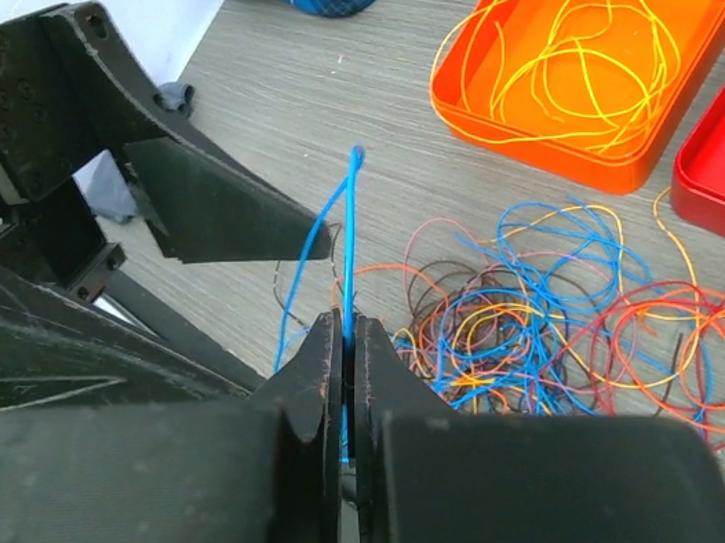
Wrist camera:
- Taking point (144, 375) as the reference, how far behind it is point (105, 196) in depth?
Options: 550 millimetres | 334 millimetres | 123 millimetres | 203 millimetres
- 550 millimetres
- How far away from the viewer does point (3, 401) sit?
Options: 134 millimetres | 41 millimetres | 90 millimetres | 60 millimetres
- 134 millimetres
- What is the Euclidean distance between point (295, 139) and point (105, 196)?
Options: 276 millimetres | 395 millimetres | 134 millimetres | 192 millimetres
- 276 millimetres
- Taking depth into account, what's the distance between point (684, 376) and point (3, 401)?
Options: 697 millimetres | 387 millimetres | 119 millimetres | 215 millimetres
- 387 millimetres
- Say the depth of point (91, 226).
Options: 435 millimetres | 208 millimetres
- 208 millimetres
